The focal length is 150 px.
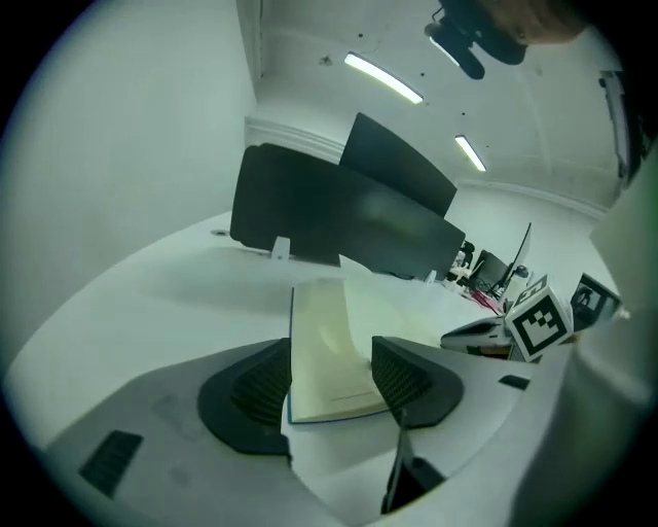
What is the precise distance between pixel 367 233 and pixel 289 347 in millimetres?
375

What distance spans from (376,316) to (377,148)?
48.6 centimetres

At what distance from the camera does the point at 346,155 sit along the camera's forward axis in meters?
0.41

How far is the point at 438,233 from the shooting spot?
1.615 ft

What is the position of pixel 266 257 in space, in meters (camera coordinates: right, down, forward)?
(-0.161, -0.012, 0.362)

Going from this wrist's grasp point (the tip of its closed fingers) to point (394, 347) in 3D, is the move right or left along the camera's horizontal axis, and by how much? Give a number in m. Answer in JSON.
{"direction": "right", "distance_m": 0.025}

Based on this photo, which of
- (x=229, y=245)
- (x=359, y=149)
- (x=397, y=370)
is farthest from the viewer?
(x=359, y=149)

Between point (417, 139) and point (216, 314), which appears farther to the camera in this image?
point (417, 139)

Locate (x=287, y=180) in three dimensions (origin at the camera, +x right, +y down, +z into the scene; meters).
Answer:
(-0.098, -0.178, 0.306)

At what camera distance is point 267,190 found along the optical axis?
304 mm

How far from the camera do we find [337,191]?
1.132 ft

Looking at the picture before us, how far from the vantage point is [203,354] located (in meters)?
0.11

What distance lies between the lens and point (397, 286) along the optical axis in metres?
0.45

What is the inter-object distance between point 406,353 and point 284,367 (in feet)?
0.22

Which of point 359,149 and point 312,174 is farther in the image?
point 359,149

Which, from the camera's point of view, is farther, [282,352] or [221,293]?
[221,293]

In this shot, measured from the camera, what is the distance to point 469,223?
10.112ft

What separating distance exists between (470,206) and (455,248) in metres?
4.16

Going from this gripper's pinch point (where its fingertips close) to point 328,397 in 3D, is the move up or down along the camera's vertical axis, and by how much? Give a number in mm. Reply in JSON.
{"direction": "down", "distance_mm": 71}

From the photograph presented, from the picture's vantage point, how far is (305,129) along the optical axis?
7.184 feet

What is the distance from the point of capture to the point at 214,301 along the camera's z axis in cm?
18.3

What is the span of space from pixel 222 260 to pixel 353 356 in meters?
0.30

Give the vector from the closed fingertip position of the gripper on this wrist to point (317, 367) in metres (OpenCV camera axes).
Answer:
(-0.024, 0.058, 0.034)

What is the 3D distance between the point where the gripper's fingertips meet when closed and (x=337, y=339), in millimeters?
93

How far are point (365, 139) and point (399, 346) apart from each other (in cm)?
53.0

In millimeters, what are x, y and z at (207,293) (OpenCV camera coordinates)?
(-184, 46, 188)

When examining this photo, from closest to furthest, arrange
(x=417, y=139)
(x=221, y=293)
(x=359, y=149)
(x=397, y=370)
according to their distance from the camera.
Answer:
1. (x=397, y=370)
2. (x=221, y=293)
3. (x=359, y=149)
4. (x=417, y=139)
